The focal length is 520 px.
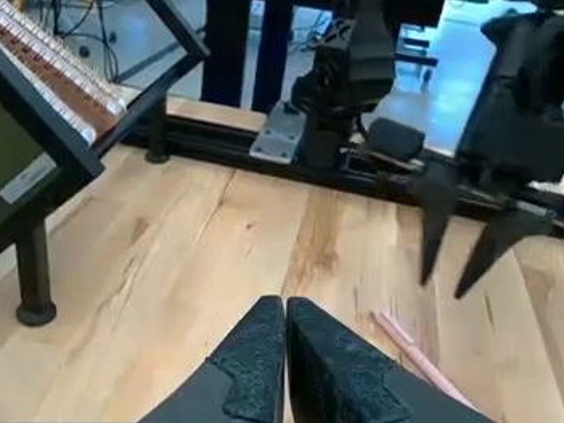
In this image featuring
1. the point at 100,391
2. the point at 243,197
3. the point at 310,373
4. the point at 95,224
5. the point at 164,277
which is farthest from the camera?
the point at 243,197

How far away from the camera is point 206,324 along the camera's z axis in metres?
0.40

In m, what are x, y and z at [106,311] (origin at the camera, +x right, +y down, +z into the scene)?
(-0.138, 0.078, 0.394)

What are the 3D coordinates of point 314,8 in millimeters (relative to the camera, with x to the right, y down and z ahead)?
(48, -320, 840)

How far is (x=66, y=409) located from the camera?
31.6 centimetres

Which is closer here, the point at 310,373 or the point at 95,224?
the point at 310,373

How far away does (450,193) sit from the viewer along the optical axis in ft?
1.23

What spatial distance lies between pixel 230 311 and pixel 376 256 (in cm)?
17.0

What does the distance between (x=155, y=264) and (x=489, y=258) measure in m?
0.27

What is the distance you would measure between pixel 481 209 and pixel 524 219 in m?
0.24

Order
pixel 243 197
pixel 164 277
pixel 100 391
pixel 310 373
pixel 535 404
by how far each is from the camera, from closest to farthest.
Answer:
pixel 310 373
pixel 100 391
pixel 535 404
pixel 164 277
pixel 243 197

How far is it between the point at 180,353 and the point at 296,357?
305mm

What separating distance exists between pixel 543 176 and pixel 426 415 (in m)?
0.32

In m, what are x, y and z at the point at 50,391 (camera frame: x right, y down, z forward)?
(-0.152, 0.118, 0.325)

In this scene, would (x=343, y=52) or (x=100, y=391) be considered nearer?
(x=100, y=391)

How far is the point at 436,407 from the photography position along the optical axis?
6.3 cm

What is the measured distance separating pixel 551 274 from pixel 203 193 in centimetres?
36.7

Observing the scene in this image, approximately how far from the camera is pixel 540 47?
37.0cm

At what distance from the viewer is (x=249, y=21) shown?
2.860 ft

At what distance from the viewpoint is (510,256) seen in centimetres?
55.4

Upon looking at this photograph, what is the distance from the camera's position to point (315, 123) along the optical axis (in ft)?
1.91

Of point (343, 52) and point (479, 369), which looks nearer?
point (479, 369)

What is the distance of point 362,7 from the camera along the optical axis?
530 mm
